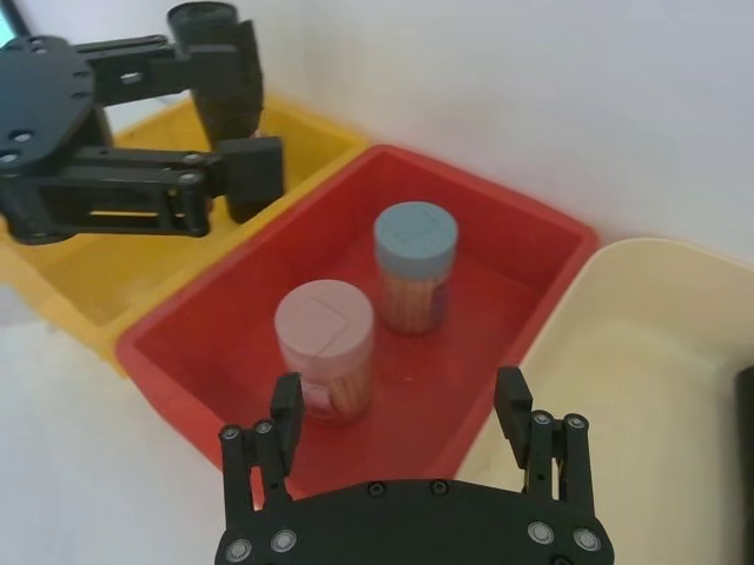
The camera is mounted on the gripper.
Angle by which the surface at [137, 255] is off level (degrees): 1
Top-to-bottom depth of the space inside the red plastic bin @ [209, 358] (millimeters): 70
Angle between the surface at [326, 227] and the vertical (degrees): 2
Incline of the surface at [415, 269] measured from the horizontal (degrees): 89
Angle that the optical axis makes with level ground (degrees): 50
